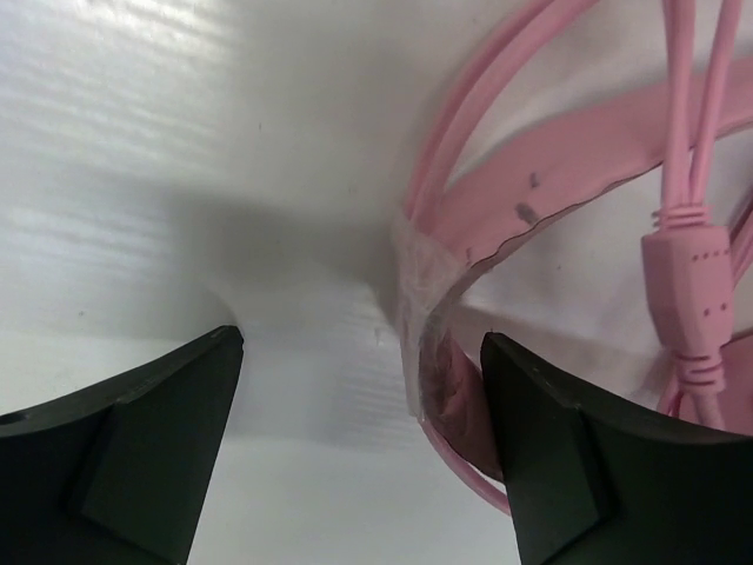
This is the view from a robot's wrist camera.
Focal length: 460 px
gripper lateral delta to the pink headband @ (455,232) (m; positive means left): -0.03
